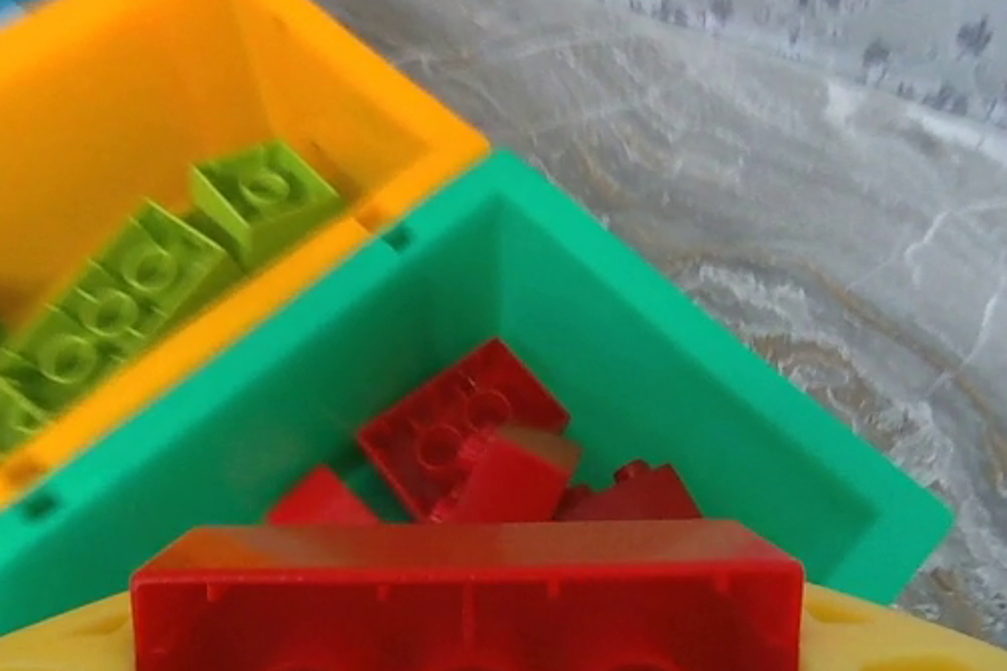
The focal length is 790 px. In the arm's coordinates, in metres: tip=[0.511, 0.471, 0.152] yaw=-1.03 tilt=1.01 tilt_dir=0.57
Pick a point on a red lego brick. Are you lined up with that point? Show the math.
Red lego brick: pixel (541, 663)
Going straight down, the gripper lands at: (461, 625)
Offset right in the picture: about 0.007 m
Offset up in the picture: about -0.009 m
Picture right, in the arm's axes = (cos(yaw), sin(yaw)) = (cos(-1.03), sin(-1.03)) = (0.515, -0.857)
Picture up, in the arm's axes = (-sin(yaw), cos(yaw)) = (0.857, 0.515)
Move = offset right * picture right + offset up * picture up = 0.007 * (0.515, -0.857) + (-0.009) * (0.857, 0.515) = (-0.004, -0.011) m
New position = tip + move = (0.511, 0.471) + (-0.004, -0.011) = (0.507, 0.460) m
Length of the move = sqrt((-0.004)^2 + (-0.011)^2) = 0.012 m
Lined up (within 0.02 m)? 0.012 < 0.02, so yes
